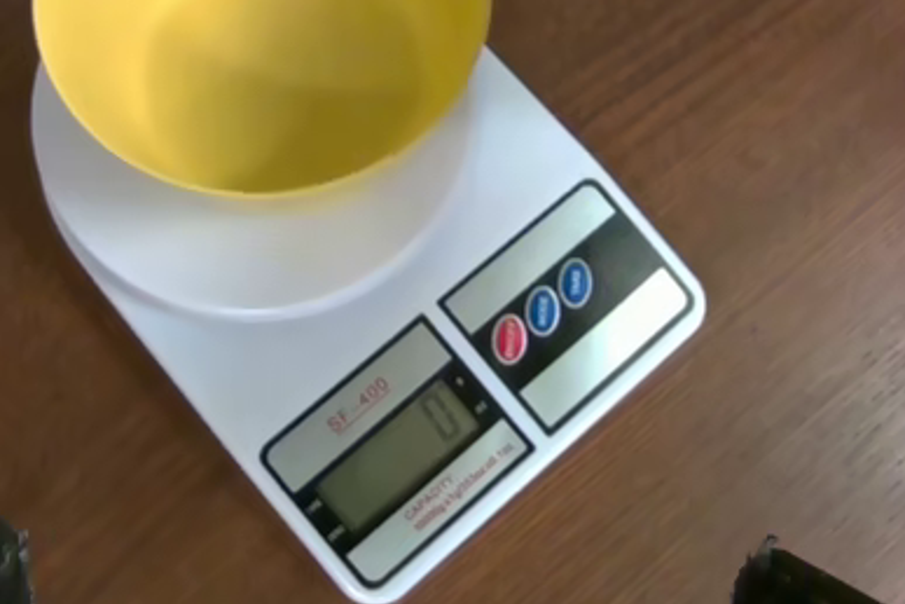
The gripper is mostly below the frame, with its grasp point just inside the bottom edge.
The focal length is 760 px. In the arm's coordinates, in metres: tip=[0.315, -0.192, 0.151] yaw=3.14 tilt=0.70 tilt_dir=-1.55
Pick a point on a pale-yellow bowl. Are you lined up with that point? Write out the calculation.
Pale-yellow bowl: at (258, 36)
Where the gripper would land if lowered vertically: (400, 539)
Gap right in the picture ~ -0.045 m
Gap up in the picture ~ 0.156 m
Picture right, in the arm's axes = (cos(yaw), sin(yaw)) = (cos(3.14), sin(3.14)) = (-1.000, 0.002)
Picture up, in the arm's axes = (-sin(yaw), cos(yaw)) = (-0.002, -1.000)
Move = gap right * picture right + gap up * picture up = -0.045 * (-1.000, 0.002) + 0.156 * (-0.002, -1.000) = (0.045, -0.156) m
New position = tip + move = (0.315, -0.192) + (0.045, -0.156) = (0.360, -0.348) m
Distance to move = sqrt(0.045**2 + (-0.156)**2) = 0.162 m
Lined up (within 0.02 m)? 0.162 >= 0.02, so no
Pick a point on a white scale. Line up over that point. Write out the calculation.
White scale: at (583, 338)
Where the gripper would land if lowered vertically: (400, 539)
Gap right in the picture ~ 0.059 m
Gap up in the picture ~ 0.063 m
Picture right, in the arm's axes = (cos(yaw), sin(yaw)) = (cos(3.14), sin(3.14)) = (-1.000, 0.002)
Picture up, in the arm's axes = (-sin(yaw), cos(yaw)) = (-0.002, -1.000)
Move = gap right * picture right + gap up * picture up = 0.059 * (-1.000, 0.002) + 0.063 * (-0.002, -1.000) = (-0.059, -0.063) m
New position = tip + move = (0.315, -0.192) + (-0.059, -0.063) = (0.256, -0.255) m
Distance to move = sqrt((-0.059)**2 + (-0.063)**2) = 0.086 m
Lined up to begin with (within 0.02 m)? 0.086 >= 0.02, so no
